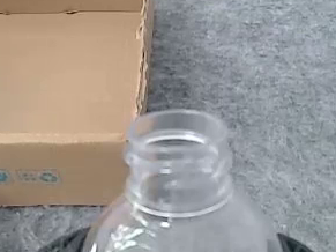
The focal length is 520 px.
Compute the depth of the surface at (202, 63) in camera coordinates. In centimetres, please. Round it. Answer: Around 32 centimetres.
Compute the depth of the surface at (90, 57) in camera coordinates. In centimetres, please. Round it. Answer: Around 34 centimetres.
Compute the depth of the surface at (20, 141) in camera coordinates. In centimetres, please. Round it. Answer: Around 22 centimetres.
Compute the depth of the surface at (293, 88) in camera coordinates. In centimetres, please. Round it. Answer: Around 29 centimetres.
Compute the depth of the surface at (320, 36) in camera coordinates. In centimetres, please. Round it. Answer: Around 33 centimetres.
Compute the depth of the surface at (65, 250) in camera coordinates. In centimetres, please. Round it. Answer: Around 11 centimetres.
